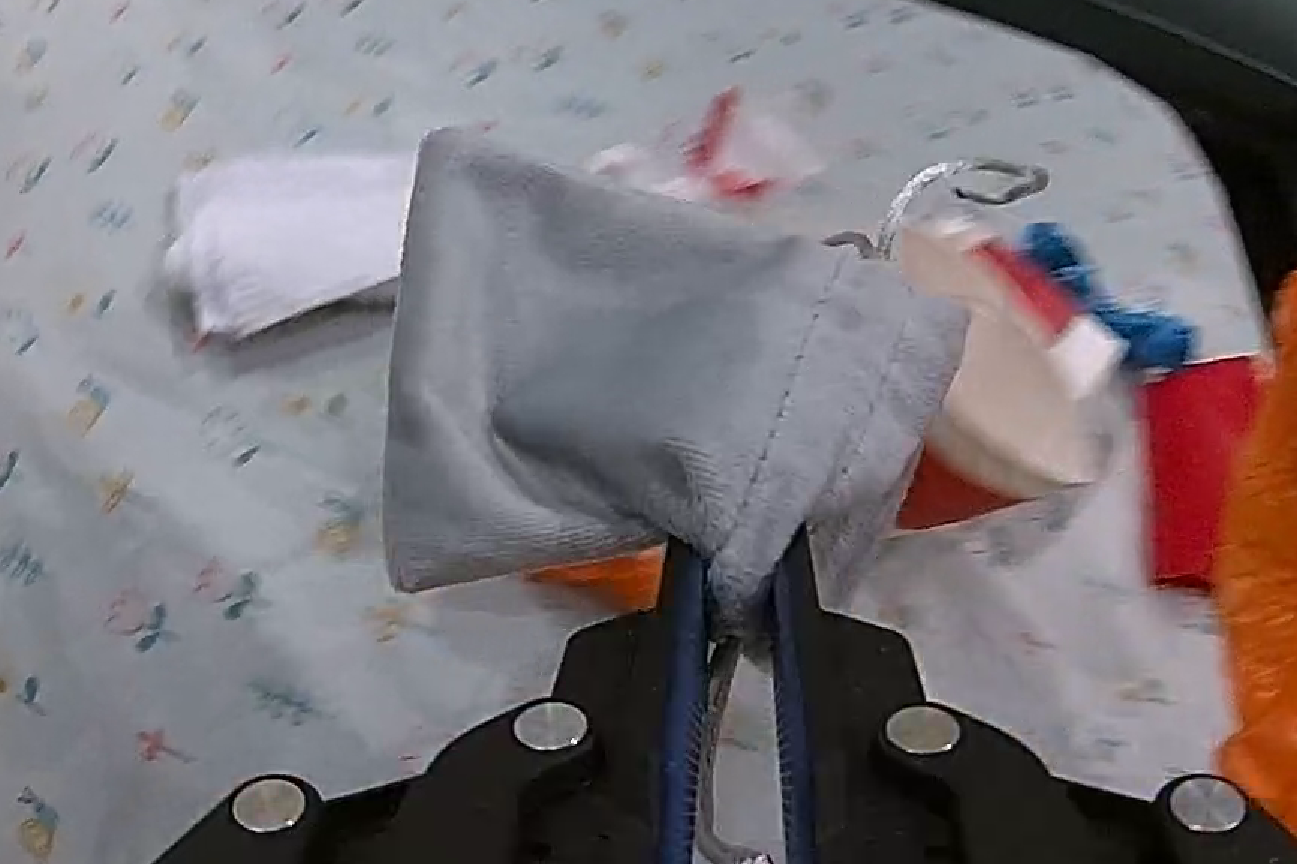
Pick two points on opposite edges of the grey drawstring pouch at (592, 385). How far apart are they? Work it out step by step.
Actual size ≈ 7.8 cm
Endpoints: (391, 354), (923, 436)
Size in pixels = √((923 - 391)² + (436 - 354)²) = 538 px
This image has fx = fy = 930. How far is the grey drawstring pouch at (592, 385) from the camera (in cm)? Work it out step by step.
Distance = focal length × actual size / size in pixels = 930 × 7.8 / 538 = 13.5 cm
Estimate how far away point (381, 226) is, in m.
0.295
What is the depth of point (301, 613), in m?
0.233
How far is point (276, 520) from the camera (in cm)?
24.7
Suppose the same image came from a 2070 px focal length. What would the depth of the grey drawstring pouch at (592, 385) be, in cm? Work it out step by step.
Distance = focal length × actual size / size in pixels = 2070 × 7.8 / 538 = 30.0 cm
